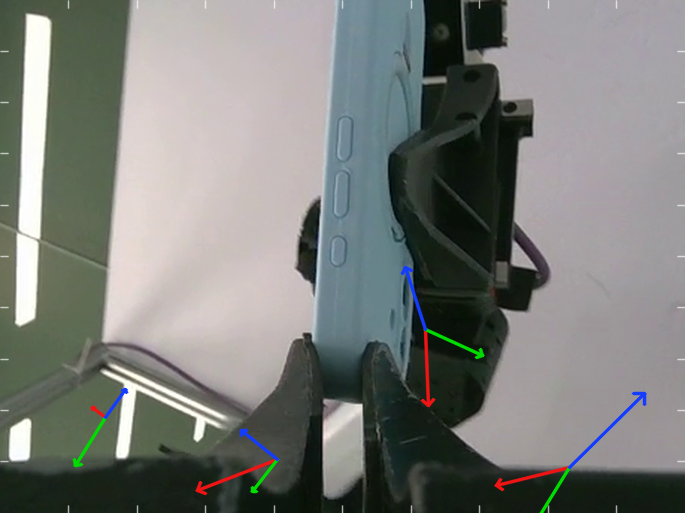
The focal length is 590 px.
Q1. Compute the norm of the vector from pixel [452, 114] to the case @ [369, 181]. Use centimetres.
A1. 10.2 cm

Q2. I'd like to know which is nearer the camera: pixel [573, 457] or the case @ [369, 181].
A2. the case @ [369, 181]

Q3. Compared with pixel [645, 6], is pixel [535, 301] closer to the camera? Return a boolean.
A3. false

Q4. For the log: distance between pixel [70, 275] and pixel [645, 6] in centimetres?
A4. 115.3 cm

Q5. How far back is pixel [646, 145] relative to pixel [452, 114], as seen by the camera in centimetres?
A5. 41.0 cm

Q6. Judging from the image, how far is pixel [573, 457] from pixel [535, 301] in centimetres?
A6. 22.7 cm

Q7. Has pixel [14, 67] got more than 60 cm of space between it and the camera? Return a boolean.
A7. true

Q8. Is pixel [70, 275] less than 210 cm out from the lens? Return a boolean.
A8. true

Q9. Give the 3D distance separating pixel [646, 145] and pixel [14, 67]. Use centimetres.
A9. 113.4 cm

